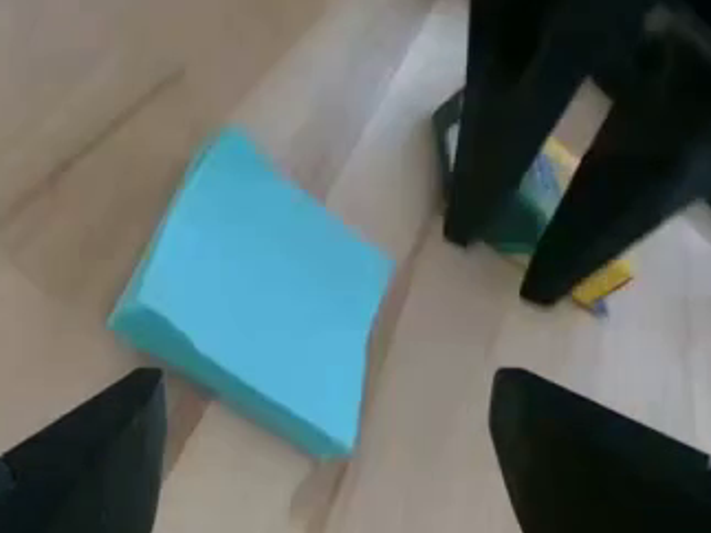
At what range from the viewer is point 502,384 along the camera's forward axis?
107 mm

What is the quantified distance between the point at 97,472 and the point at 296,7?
0.297 meters

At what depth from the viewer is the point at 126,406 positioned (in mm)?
87

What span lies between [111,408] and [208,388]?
11.1 centimetres

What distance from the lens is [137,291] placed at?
0.582 ft

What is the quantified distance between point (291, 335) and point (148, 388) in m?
0.114

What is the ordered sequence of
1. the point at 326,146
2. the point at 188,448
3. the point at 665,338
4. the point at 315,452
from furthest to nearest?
the point at 665,338 > the point at 326,146 > the point at 315,452 > the point at 188,448

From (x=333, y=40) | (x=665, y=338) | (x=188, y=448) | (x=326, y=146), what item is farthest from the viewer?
(x=665, y=338)

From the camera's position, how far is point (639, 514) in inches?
2.99

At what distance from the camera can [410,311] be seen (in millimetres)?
275

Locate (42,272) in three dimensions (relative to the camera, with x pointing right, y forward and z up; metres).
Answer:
(-0.081, 0.177, -0.001)

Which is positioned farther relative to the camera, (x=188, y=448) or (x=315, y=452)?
(x=315, y=452)

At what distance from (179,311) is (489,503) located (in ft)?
0.439

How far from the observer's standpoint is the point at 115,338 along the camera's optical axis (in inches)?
7.16

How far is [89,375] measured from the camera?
6.75 inches

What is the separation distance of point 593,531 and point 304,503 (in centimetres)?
12.7

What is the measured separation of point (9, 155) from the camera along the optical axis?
0.187m

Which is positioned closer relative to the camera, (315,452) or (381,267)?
(315,452)

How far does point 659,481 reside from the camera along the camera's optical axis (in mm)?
74

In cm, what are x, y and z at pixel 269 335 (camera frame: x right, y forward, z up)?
(-2.5, 20.2, -2.0)

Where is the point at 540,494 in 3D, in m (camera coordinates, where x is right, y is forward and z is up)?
(0.023, 0.095, -0.029)

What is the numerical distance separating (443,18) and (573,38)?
28.3 cm
